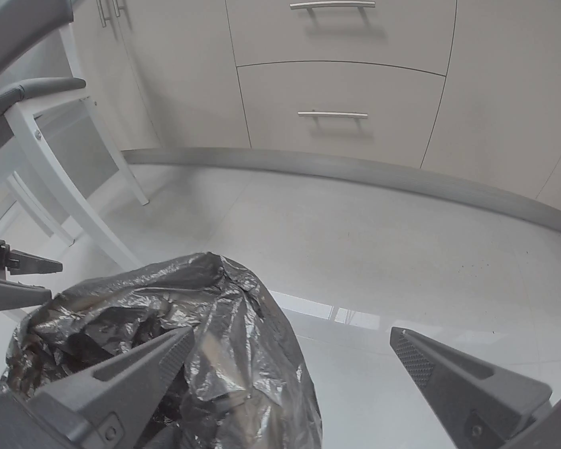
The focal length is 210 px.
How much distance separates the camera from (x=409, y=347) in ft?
0.23

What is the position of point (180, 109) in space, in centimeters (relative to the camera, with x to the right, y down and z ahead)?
(-30.5, -34.7, 54.4)

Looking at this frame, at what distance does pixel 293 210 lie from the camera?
54.3cm

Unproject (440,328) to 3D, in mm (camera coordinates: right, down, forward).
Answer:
(293, 189, 290)

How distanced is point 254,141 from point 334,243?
0.35 m

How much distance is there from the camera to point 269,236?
48.9 cm

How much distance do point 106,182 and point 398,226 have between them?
120.9cm

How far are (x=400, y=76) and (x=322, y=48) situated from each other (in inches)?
6.47

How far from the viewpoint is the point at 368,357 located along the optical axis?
0.934ft

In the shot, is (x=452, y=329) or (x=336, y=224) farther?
(x=336, y=224)

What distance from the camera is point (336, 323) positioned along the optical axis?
0.34 metres

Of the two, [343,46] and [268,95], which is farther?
[268,95]

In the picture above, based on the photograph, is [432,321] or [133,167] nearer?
[432,321]

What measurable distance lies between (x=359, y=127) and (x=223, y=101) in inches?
13.88

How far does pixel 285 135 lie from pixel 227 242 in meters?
0.31

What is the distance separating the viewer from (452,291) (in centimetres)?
33.2

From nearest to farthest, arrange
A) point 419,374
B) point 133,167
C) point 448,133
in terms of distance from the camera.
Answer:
point 419,374, point 448,133, point 133,167

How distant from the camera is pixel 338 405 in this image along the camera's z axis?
0.24 metres

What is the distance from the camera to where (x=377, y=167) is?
1.737 feet

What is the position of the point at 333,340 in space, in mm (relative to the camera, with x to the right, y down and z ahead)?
(89, 196, 314)

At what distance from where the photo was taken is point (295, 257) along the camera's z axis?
0.44 m

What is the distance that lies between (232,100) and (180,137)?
0.26 metres

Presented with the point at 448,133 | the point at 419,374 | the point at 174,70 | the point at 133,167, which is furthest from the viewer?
the point at 133,167
